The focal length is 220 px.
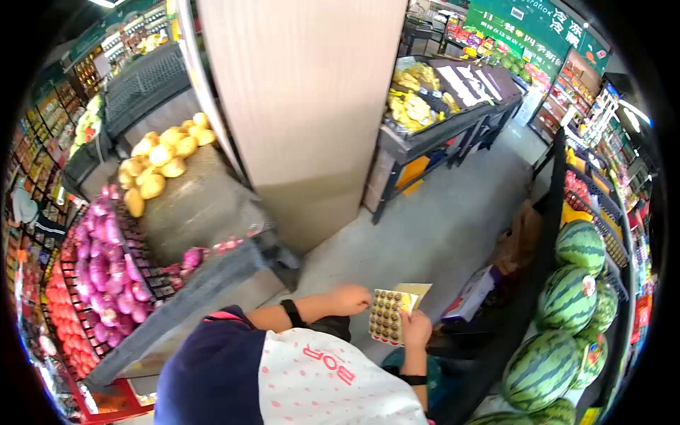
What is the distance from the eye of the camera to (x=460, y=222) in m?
1.994

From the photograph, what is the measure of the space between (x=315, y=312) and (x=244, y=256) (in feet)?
0.911

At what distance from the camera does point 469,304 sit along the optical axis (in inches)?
41.86

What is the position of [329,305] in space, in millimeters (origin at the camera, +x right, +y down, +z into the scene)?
(-7, 155, 401)

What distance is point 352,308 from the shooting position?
41.9 cm

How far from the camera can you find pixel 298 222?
0.959 metres

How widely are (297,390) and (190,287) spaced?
461 mm

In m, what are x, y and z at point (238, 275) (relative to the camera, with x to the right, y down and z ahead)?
(-0.262, 0.137, 0.549)

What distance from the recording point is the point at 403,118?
810 mm

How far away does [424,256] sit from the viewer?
1472 millimetres

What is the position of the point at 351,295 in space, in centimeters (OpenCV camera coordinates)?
(3.7, 14.4, 43.1)

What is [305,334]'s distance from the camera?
262 mm

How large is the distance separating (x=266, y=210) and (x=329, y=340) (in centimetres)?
50.6

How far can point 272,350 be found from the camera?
0.631ft

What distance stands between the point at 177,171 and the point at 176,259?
27.1cm

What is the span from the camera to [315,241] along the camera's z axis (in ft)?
4.249
